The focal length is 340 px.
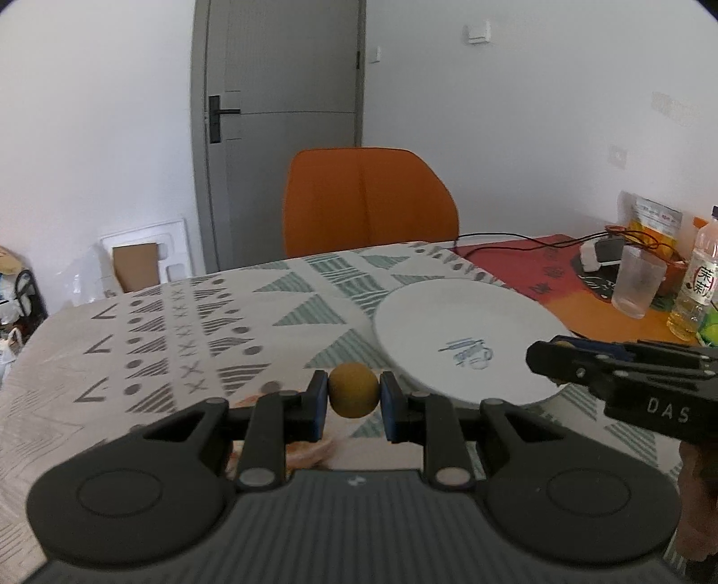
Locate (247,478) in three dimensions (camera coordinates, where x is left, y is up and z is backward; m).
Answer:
(0.022, -0.036, -0.059)

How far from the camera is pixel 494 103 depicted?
88.2cm

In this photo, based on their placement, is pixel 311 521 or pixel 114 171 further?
pixel 114 171

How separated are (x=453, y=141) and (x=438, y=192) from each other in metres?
0.43

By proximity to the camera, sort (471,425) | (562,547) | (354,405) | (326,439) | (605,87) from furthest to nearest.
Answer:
(605,87) > (326,439) > (354,405) > (471,425) > (562,547)

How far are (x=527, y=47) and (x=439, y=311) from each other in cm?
93.0

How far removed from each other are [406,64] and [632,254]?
1.27 m

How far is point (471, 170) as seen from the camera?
42.04 inches

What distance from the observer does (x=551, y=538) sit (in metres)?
0.04

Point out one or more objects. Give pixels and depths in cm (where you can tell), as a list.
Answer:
- small round yellow-brown fruit (353,390): 13.5 cm
- bottle (696,287)
- orange chair (368,197): 82.4 cm
- plastic cup (637,282): 38.9 cm
- grey door (278,112): 141.3 cm
- white plate (449,323): 35.7 cm

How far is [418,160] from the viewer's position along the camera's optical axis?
0.84 meters

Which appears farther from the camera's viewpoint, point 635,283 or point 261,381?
point 635,283

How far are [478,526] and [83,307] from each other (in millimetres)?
542

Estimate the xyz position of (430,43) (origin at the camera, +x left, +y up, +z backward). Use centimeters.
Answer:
(-29.3, 103.0, -102.0)

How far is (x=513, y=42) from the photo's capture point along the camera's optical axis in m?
0.72

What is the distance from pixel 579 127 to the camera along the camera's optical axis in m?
0.65

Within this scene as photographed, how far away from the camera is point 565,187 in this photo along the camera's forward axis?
75.7 centimetres

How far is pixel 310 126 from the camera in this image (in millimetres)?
1520
